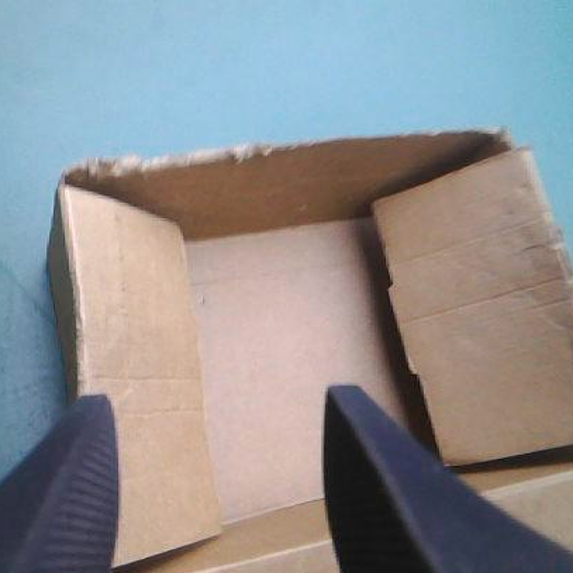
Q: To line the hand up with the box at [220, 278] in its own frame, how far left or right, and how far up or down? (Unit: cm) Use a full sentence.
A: To center the box at [220, 278] on the tool axis, the gripper moves 0.6 centimeters to the right and 10.7 centimeters down.
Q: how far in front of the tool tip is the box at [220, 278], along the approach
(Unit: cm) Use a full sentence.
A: Depth-wise, along the approach, the box at [220, 278] lies in front of the fingers by 33.4 centimeters.
